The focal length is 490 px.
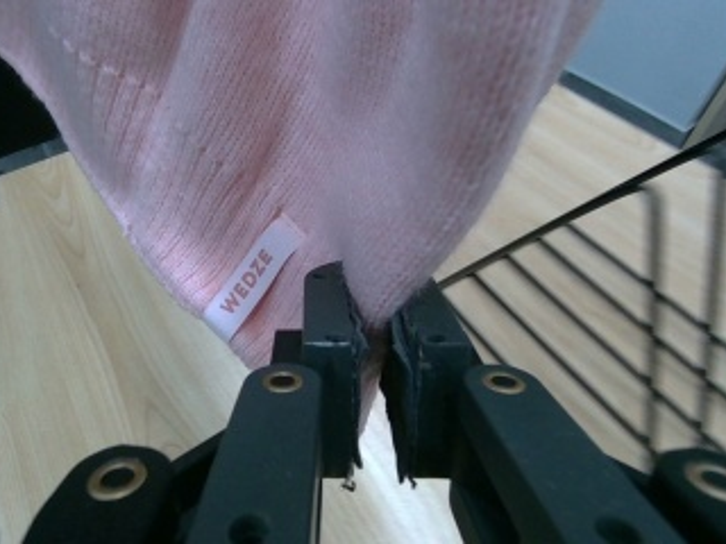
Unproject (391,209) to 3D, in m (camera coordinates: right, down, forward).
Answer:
(0.005, -0.011, 0.087)

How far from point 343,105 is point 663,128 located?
1.535 metres

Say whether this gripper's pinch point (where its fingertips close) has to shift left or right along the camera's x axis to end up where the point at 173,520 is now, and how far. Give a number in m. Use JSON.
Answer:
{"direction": "left", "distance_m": 0.021}

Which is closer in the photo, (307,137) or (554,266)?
(307,137)

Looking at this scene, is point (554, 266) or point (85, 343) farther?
point (554, 266)

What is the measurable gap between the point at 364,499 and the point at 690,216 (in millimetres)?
328

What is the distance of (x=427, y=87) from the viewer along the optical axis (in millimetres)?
76

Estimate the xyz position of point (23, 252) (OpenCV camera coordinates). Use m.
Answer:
(-0.261, -0.015, 0.357)

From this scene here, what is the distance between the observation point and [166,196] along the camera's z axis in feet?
0.474

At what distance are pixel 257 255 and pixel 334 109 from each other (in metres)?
0.052

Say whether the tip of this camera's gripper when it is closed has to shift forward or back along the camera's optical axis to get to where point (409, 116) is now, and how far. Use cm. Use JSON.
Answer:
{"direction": "back", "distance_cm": 3.1}

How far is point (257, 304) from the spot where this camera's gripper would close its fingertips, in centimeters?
4.4

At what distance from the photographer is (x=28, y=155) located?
1.228 metres

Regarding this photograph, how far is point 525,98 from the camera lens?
70mm

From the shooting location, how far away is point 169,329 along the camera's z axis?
0.319 meters

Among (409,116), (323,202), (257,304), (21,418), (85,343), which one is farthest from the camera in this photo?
(85,343)

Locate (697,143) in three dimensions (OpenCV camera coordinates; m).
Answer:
(0.850, -0.328, 1.323)

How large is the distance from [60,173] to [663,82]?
1427mm

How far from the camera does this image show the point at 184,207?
0.144 m

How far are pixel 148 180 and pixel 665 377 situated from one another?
1.013 feet

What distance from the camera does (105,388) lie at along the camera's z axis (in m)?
0.290

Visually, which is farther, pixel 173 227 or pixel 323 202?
pixel 173 227

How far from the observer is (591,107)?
19.12 inches

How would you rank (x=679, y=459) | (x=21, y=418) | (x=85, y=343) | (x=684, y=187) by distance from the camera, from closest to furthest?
(x=679, y=459) < (x=21, y=418) < (x=85, y=343) < (x=684, y=187)

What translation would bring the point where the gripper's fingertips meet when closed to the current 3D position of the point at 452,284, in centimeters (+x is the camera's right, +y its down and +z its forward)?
(6.2, 0.2, 23.6)

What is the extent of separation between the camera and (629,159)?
1.438 ft

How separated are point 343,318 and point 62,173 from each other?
0.433 meters
